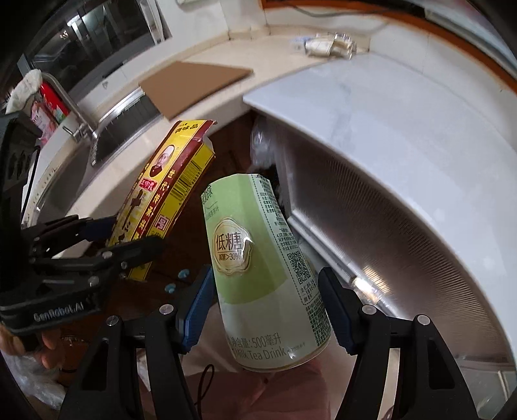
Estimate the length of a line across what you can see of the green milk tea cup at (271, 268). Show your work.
Physical size ≈ 5.3 cm
Endpoints: (215, 283), (306, 260)
Apparent size = √((306 − 215)² + (283 − 260)²) = 94 px
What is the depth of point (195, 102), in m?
0.280
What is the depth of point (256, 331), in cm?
8.7
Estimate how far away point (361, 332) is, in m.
0.064
